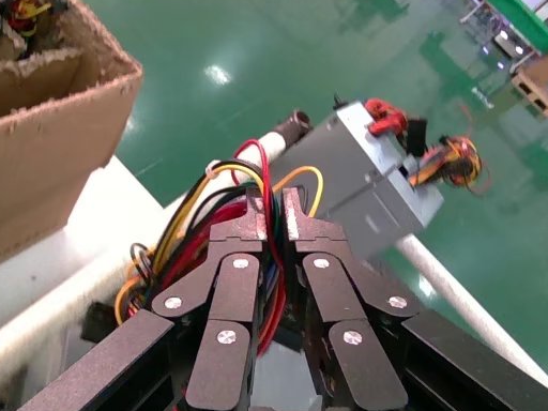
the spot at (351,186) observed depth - 49.7 cm.
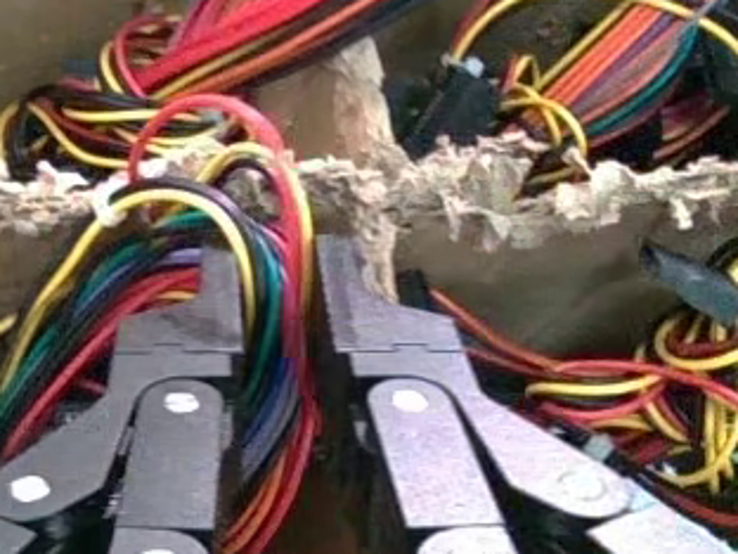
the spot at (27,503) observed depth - 9.2 cm.
